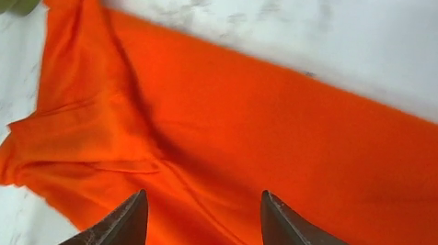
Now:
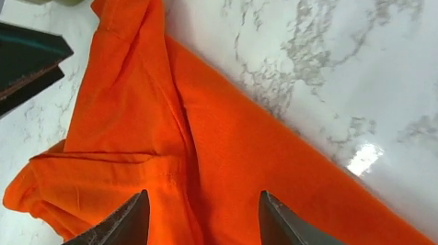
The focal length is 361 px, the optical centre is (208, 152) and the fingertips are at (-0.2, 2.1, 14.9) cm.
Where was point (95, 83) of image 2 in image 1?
[53, 51]
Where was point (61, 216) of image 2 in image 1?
[41, 169]
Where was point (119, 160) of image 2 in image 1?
[80, 105]
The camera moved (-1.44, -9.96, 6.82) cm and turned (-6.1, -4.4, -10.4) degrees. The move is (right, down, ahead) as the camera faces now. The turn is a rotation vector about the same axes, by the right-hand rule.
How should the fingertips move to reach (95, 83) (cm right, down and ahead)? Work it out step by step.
In image 1: (53, 51)
Lens distortion: small
Corrected for the turn = (53, 51) rotated by (6.1, 4.4, 10.4) degrees = (104, -13)
Shift in y = -13 - 83 = -96 px
Pixels from centre = -13 - 152 = -165 px
Depth = (focal length * move down - pixels from centre * move ahead) / shift = (361 * (-9.96) - (-165) * 6.82) / (-96) = (-3595.56 - (-1125.3)) / (-96) = -2470.26 / (-96) = 25.7 cm
Right of the camera = (x - centre x) * depth / focal length = (95 - 208) * 25.7 / 361 = -8.0 cm
Down from the camera = (y - centre y) * depth / focal length = (83 - 152) * 25.7 / 361 = -4.9 cm
Offset = (right, down, depth) - fingertips = (-8.0, -4.9, 25.7) - (-0.2, 2.1, 14.9) = (-7.8, -7.0, 10.8) cm
Between the fingers? no
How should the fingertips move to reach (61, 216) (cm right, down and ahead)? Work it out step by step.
In image 1: (41, 169)
Lens distortion: small
Corrected for the turn = (41, 169) rotated by (6.1, 4.4, 10.4) degrees = (76, 104)
Shift in y = 104 - 216 = -112 px
Pixels from centre = 104 - 152 = -48 px
Depth = (focal length * move down - pixels from centre * move ahead) / shift = (361 * (-9.96) - (-48) * 6.82) / (-112) = (-3595.56 - (-327.36)) / (-112) = -3268.2 / (-112) = 29.2 cm
Right of the camera = (x - centre x) * depth / focal length = (61 - 208) * 29.2 / 361 = -11.9 cm
Down from the camera = (y - centre y) * depth / focal length = (216 - 152) * 29.2 / 361 = 5.2 cm
Offset = (right, down, depth) - fingertips = (-11.9, 5.2, 29.2) - (-0.2, 2.1, 14.9) = (-11.7, 3.1, 14.3) cm
Between the fingers? no
